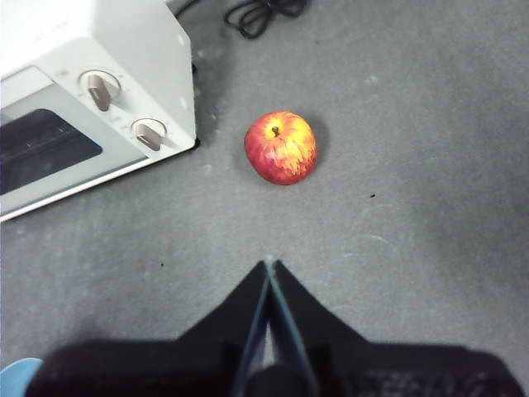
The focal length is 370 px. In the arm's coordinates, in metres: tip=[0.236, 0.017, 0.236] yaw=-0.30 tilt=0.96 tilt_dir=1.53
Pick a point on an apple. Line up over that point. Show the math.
Apple: pixel (279, 141)
Where the gripper would land: (359, 357)
Offset right in the picture ≈ -0.045 m
Offset up in the picture ≈ 0.190 m
Picture right, in the arm's axes = (cos(yaw), sin(yaw)) = (cos(-0.30), sin(-0.30)) = (0.955, -0.296)
Picture up, in the arm's axes = (-sin(yaw), cos(yaw)) = (0.296, 0.955)
Move = offset right · picture right + offset up · picture up = -0.045 · (0.955, -0.296) + 0.190 · (0.296, 0.955) = (0.013, 0.195) m
Target = tip + move = (0.236, 0.017) + (0.013, 0.195) = (0.249, 0.212) m
Distance to move = √(0.013² + 0.195²) = 0.195 m
Lined up before moving (within 0.02 m)? 0.195 ≥ 0.02, so no
